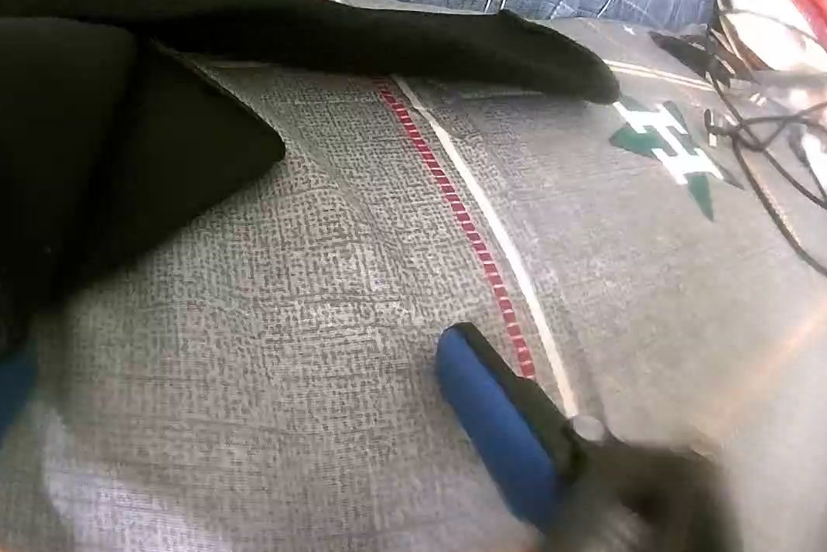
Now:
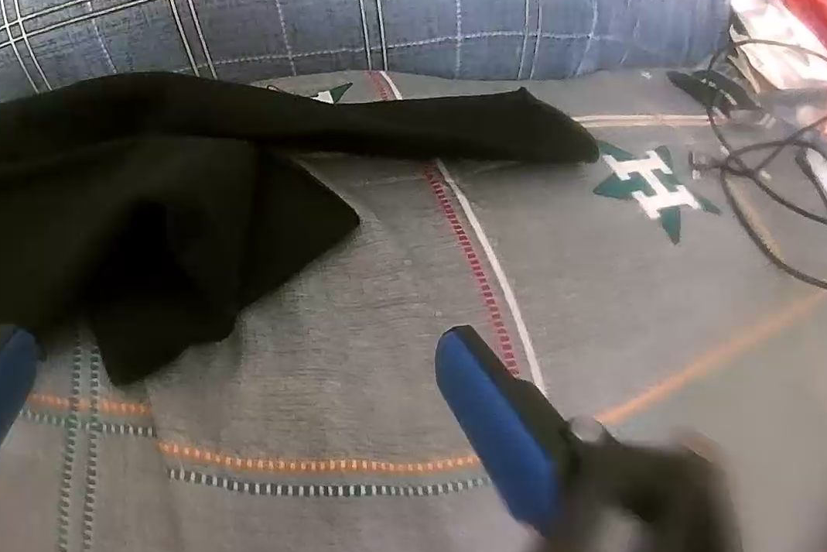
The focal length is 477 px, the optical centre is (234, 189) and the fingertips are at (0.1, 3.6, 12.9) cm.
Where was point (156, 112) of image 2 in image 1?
out of view
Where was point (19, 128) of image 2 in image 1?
out of view
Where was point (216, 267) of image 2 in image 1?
out of view
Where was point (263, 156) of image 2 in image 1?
[141, 50]
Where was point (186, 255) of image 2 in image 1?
out of view
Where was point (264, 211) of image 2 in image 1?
[129, 131]
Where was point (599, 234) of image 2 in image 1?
[627, 198]
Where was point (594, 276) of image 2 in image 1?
[635, 255]
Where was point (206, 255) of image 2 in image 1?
out of view
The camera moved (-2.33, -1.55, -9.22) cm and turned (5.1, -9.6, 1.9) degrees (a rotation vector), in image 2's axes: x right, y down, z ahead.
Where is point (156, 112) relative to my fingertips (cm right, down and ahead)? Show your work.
In image 1: out of view, so can't triangulate
Estimated depth ≈ 27.8 cm
Right of the camera = (x - centre x) × depth / focal length = (156 - 234) × 27.8 / 477 = -4.5 cm
Down from the camera = (y - centre y) × depth / focal length = (112 - 189) × 27.8 / 477 = -4.5 cm
Offset = (right, down, depth) - fingertips = (-4.5, -4.5, 27.8) - (0.1, 3.6, 12.9) = (-4.6, -8.1, 14.9) cm
Between the fingers? no
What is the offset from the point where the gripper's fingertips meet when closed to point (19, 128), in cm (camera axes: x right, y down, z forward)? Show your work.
In image 1: out of view, so can't triangulate
Estimated depth ≈ 30.3 cm
Right of the camera ≈ -14.8 cm
Down from the camera ≈ -4.2 cm
Offset = (right, down, depth) - fingertips = (-14.8, -4.2, 30.3) - (0.1, 3.6, 12.9) = (-14.9, -7.8, 17.4) cm
Between the fingers? no
